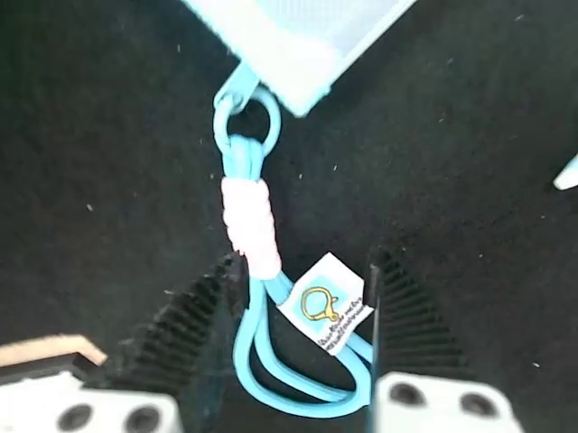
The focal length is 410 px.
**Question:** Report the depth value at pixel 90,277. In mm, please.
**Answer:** approximately 150 millimetres

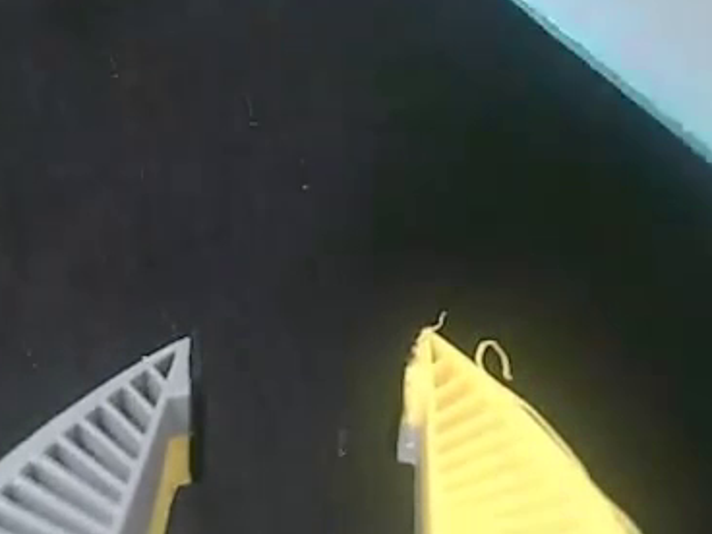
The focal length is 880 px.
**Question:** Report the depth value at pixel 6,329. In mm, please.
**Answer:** approximately 188 millimetres

